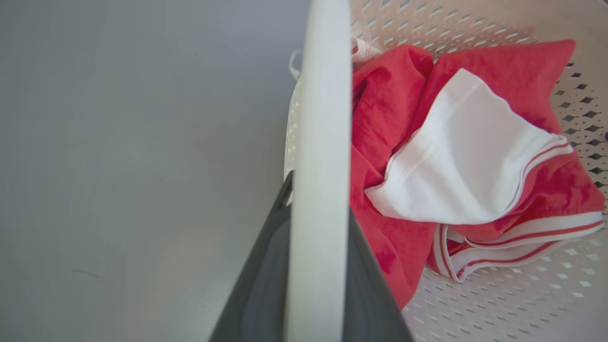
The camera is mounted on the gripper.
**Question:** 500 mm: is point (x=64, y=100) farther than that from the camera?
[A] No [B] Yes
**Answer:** [A] No

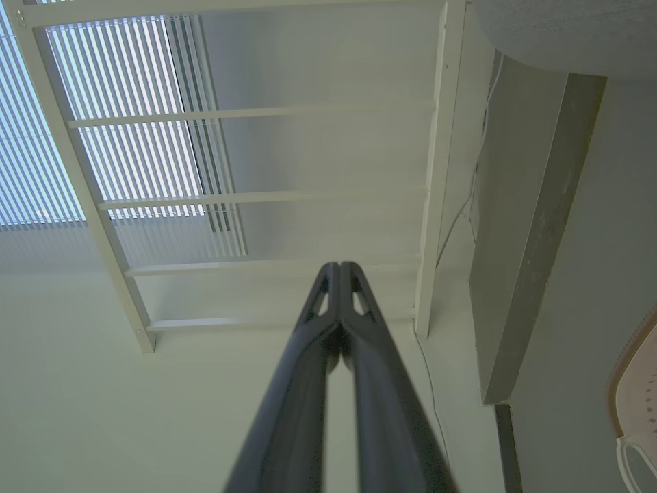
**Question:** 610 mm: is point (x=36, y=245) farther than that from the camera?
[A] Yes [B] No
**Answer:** [A] Yes

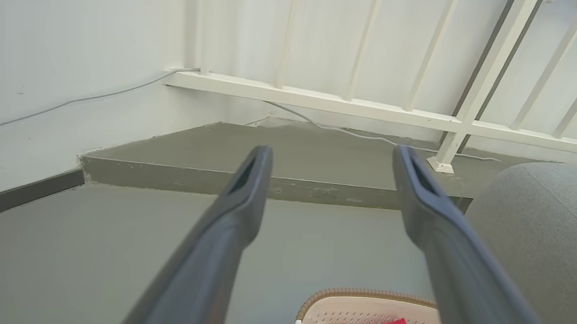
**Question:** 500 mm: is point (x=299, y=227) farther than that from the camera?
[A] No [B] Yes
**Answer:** [B] Yes

